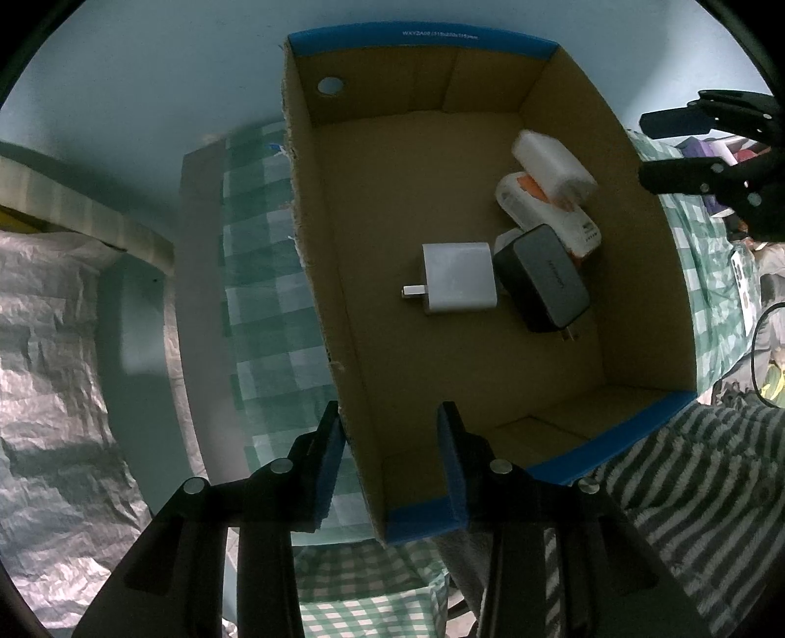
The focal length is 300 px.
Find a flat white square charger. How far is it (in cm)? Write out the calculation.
Location: (458, 277)
Opposite edges: (446, 243), (450, 311)
Apparent size = √((450 − 446)² + (311 − 243)²) = 68 px
True size ≈ 4.8 cm
Distance from the camera = focal length × true size / apparent size = 300 × 4.8 / 68 = 21.2 cm
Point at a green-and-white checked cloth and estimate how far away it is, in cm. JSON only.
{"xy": [265, 314], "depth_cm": 21.8}
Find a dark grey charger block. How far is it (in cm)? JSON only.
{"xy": [545, 279], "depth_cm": 17.4}
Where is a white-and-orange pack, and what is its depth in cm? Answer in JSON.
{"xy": [539, 210], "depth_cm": 19.2}
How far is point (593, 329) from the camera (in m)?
0.232
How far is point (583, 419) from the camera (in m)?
0.173
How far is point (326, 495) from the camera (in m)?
0.081
